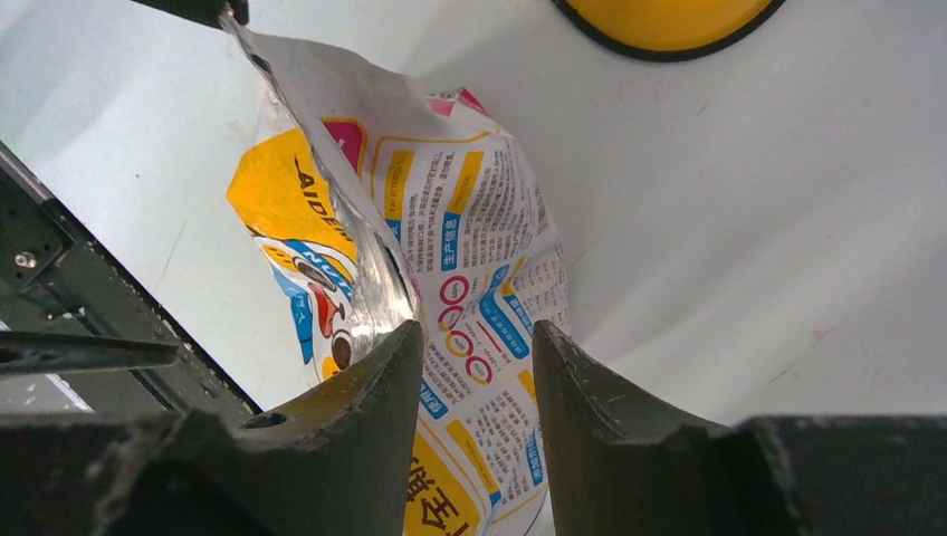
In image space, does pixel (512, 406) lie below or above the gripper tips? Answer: below
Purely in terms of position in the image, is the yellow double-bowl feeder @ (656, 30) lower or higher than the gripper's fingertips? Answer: higher
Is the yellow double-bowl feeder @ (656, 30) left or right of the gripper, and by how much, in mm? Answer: right by 136 mm
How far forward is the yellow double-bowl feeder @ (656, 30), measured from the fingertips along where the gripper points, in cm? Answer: 28.6 cm
